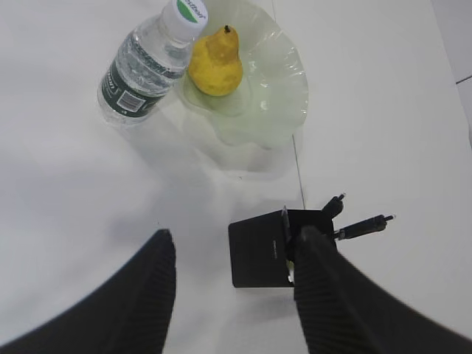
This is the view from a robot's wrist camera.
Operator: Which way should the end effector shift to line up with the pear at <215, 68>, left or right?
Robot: Left.
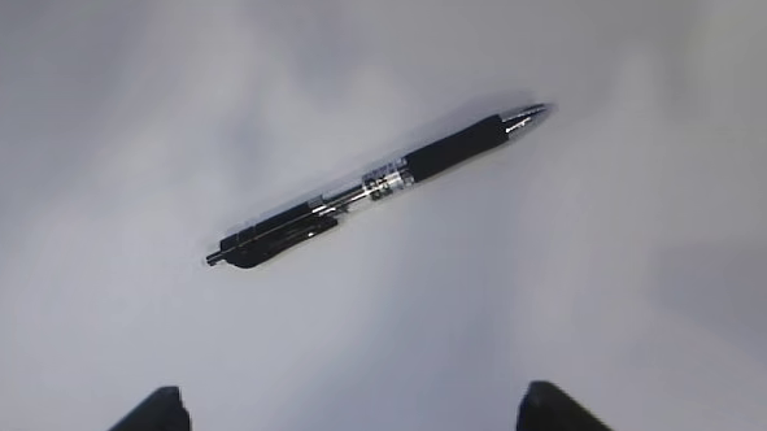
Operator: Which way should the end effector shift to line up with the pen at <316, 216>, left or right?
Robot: Left.
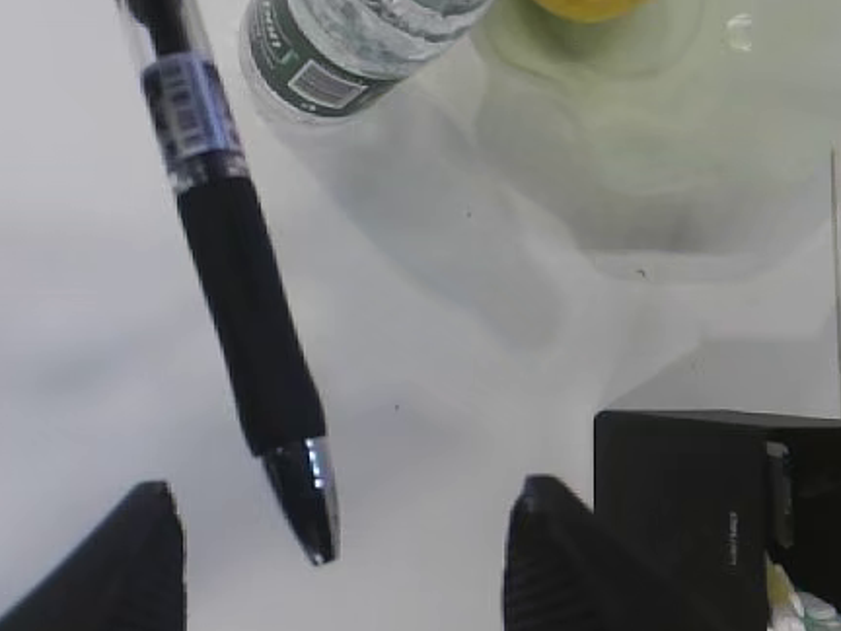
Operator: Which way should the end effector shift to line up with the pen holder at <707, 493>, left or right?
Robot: Right.
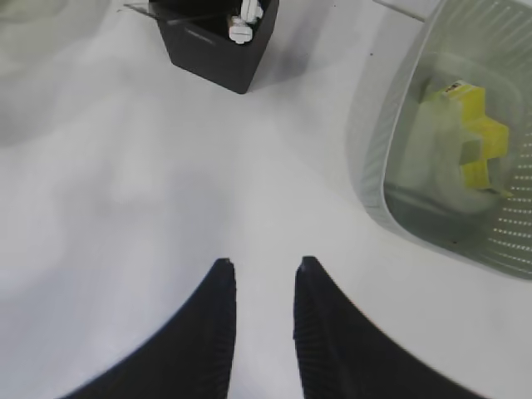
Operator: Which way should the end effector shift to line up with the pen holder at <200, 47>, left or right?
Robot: Left.
